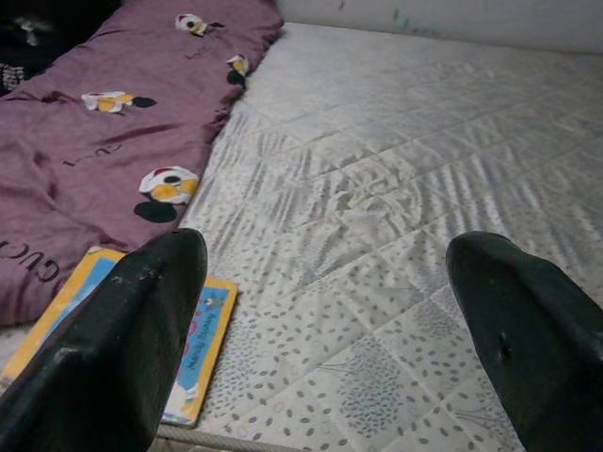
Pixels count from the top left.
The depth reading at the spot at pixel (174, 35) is 1044 mm.
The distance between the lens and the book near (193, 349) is 409 mm.
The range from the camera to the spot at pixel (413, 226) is 583 mm.
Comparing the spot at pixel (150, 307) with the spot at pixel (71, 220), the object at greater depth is the spot at pixel (71, 220).
